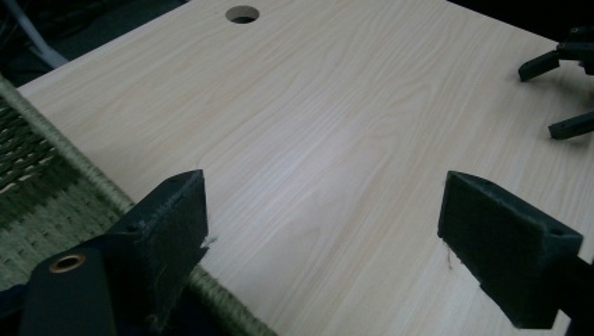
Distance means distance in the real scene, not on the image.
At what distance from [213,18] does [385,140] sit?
30.2 centimetres

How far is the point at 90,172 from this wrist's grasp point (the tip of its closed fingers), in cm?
11.4

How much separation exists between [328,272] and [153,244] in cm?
20.0

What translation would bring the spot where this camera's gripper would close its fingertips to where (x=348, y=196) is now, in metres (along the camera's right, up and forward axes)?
(0.038, -0.019, 0.170)

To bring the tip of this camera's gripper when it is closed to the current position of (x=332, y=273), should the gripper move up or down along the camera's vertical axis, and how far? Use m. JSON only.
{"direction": "down", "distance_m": 0.077}

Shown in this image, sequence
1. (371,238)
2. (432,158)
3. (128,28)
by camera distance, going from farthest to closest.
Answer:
1. (128,28)
2. (432,158)
3. (371,238)

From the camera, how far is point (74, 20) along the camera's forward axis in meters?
1.476

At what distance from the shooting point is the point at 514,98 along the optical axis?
1.226 ft

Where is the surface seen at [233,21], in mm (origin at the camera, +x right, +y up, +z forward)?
(-96, 220, 455)

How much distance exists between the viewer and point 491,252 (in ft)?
0.253

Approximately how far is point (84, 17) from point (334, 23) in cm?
161.9

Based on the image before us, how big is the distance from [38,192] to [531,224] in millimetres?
340

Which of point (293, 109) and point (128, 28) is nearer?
point (293, 109)

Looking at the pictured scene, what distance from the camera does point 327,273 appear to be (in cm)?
24.4

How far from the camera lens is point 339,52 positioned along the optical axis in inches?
15.87

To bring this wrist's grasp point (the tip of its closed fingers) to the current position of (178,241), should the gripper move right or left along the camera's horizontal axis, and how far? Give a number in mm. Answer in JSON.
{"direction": "left", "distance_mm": 40}

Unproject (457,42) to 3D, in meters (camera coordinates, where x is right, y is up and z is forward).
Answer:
(0.230, 0.180, 0.433)

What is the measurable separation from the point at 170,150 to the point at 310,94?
0.167m

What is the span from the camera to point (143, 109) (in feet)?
1.085

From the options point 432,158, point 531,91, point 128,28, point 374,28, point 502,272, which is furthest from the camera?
point 128,28

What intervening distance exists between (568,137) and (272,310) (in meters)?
0.353

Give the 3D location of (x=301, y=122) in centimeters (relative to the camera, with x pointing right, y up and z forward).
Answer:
(0.5, 5.0, 33.1)

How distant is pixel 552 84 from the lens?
39.2 cm

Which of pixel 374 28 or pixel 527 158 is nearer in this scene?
pixel 527 158

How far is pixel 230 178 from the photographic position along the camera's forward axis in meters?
0.288

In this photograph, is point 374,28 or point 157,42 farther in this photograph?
point 374,28

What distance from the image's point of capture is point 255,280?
9.40 inches
